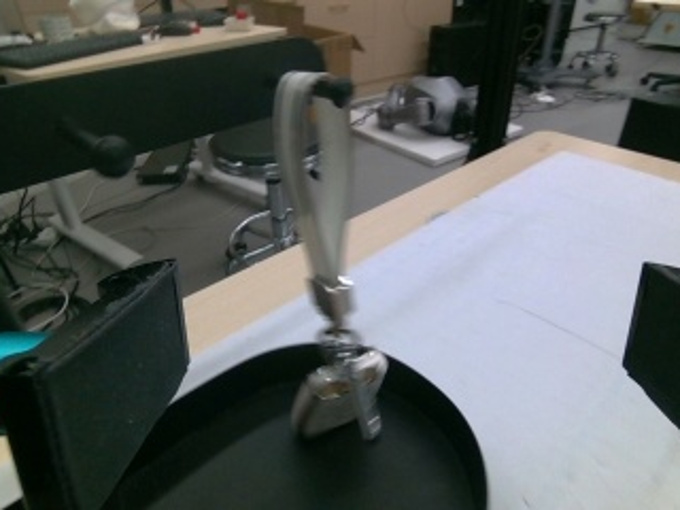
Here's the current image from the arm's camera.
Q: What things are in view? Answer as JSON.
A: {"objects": ["lanyard strap", "keys", "black peg", "black bar", "round black tray", "gripper jaws", "table", "white sheet", "stool", "desk", "keyboard", "cardboard box", "cables"]}
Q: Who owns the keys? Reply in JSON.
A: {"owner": null, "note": "can't tell from the photo"}
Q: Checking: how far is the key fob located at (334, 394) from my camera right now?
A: ~23.5 centimeters
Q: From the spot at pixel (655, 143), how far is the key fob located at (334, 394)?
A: ~213.4 centimeters
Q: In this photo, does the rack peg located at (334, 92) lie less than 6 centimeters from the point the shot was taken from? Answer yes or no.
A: no
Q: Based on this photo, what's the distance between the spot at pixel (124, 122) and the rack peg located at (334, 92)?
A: ~6.0 centimeters
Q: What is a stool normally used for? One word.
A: Sitting
